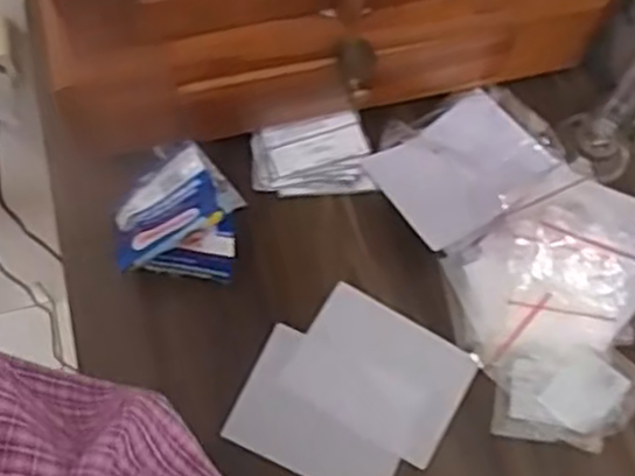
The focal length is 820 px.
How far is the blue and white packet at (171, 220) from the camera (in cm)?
55.5
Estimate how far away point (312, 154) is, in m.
0.595
